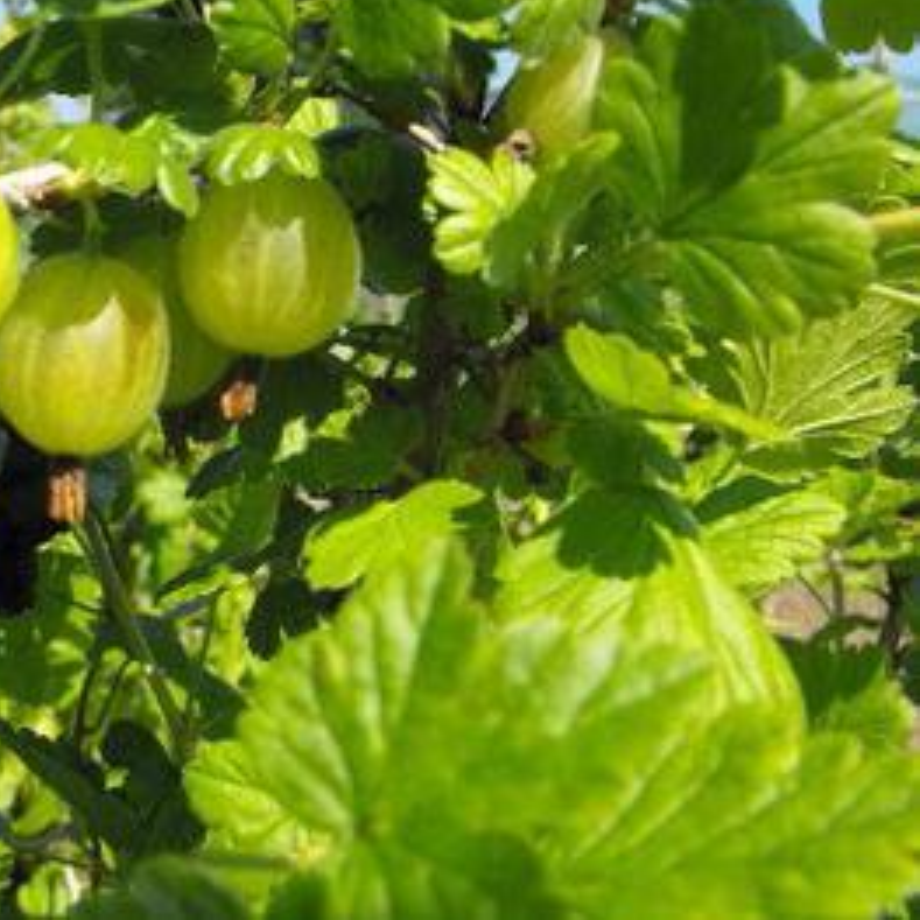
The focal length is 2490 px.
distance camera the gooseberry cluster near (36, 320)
Roughly 0.245 m
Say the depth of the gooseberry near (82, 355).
Roughly 0.242 m
